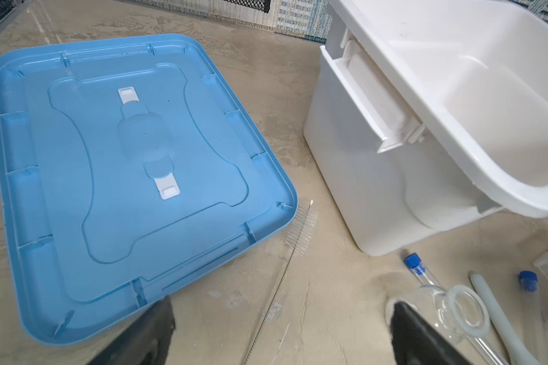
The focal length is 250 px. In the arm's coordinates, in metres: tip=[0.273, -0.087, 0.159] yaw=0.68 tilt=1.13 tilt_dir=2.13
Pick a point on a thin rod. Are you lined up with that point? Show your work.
Thin rod: pixel (286, 267)
Where the gripper would land if lowered straight down: (238, 349)
Error right in the picture ≈ 0.041 m
Error up in the picture ≈ 0.066 m
Picture right, in the arm's axes = (cos(yaw), sin(yaw)) = (cos(0.68), sin(0.68)) = (0.778, 0.629)
Picture up, in the arm's axes = (-sin(yaw), cos(yaw)) = (-0.629, 0.778)
Move = error right × picture right + error up × picture up = 0.041 × (0.778, 0.629) + 0.066 × (-0.629, 0.778) = (-0.010, 0.077) m
New position = tip + move = (0.273, -0.087) + (-0.010, 0.077) = (0.263, -0.010) m
Length of the move = √((-0.010)² + 0.077²) = 0.078 m
Lined up (within 0.02 m)? 0.078 ≥ 0.02, so no
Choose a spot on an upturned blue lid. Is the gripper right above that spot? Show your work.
Upturned blue lid: pixel (114, 172)
Where the gripper would land if lowered straight down: (238, 349)
Error right in the picture ≈ -0.142 m
Error up in the picture ≈ 0.143 m
Picture right, in the arm's axes = (cos(yaw), sin(yaw)) = (cos(0.68), sin(0.68)) = (0.778, 0.629)
Picture up, in the arm's axes = (-sin(yaw), cos(yaw)) = (-0.629, 0.778)
Move = error right × picture right + error up × picture up = -0.142 × (0.778, 0.629) + 0.143 × (-0.629, 0.778) = (-0.200, 0.022) m
New position = tip + move = (0.273, -0.087) + (-0.200, 0.022) = (0.073, -0.065) m
Length of the move = √((-0.200)² + 0.022²) = 0.201 m
Lined up (within 0.02 m)? 0.201 ≥ 0.02, so no
